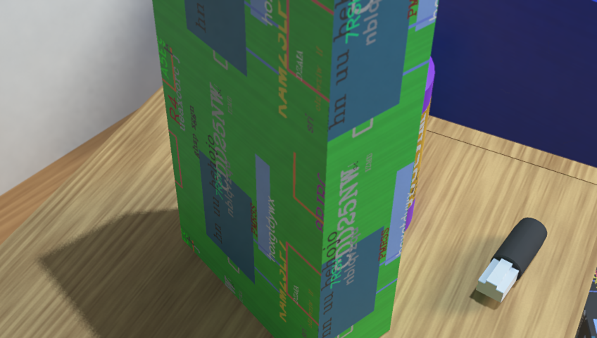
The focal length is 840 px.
What is the distance between the camera and the plug at x=512, y=258?

Approx. 353 mm.

Am I right that pixel x=579, y=173 is closer to the camera than pixel x=592, y=294, or not?

Yes.

Is pixel x=18, y=277 less than 200 mm from the camera?

No.

Camera distance of pixel x=369, y=318?

Approx. 323 mm.

